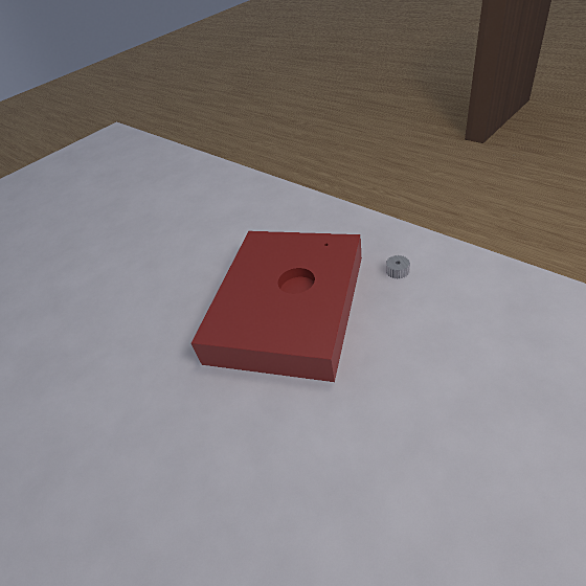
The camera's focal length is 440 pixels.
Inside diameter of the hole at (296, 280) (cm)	5cm
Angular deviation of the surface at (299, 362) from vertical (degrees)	0 degrees
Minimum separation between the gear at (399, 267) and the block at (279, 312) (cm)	4cm
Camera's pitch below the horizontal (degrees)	44 degrees
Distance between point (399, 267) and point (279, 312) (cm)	17cm
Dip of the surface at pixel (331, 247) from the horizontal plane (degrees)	1 degree
